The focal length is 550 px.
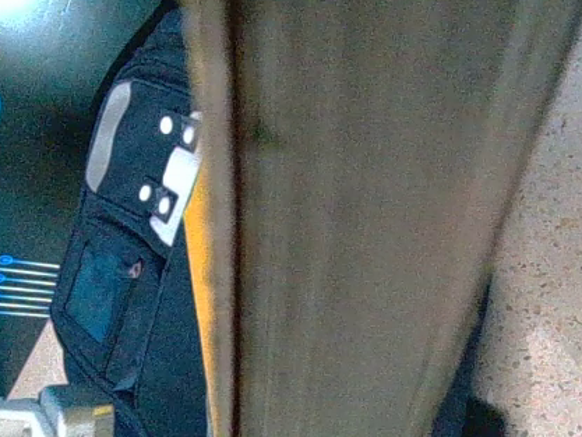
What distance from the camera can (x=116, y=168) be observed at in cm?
51.4

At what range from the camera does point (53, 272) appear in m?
0.72

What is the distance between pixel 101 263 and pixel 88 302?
40 millimetres

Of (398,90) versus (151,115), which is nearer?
(398,90)

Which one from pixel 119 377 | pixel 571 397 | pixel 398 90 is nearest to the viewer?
pixel 398 90

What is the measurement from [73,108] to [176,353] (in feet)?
1.00

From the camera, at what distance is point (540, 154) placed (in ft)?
0.83

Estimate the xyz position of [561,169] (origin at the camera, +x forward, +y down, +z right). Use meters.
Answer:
(0.245, -0.022, 0.122)

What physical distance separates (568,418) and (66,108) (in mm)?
515

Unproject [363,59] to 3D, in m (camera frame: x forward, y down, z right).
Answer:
(0.043, -0.012, 0.006)

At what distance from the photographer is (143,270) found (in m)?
0.45

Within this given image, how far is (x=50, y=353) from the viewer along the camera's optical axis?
0.76 m

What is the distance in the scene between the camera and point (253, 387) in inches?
1.97

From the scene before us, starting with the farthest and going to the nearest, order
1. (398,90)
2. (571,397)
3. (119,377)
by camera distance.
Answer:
(119,377), (571,397), (398,90)

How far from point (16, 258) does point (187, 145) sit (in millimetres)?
372

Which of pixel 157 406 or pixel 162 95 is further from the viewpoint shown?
pixel 162 95

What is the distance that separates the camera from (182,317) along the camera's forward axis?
37.9 cm

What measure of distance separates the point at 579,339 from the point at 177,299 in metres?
0.26

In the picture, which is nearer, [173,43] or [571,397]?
[571,397]

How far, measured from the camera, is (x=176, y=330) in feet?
1.25

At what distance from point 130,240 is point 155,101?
12.4 cm

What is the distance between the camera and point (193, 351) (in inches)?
14.53

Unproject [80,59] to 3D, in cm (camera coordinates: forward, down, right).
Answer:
(52.5, -14.8, -19.7)
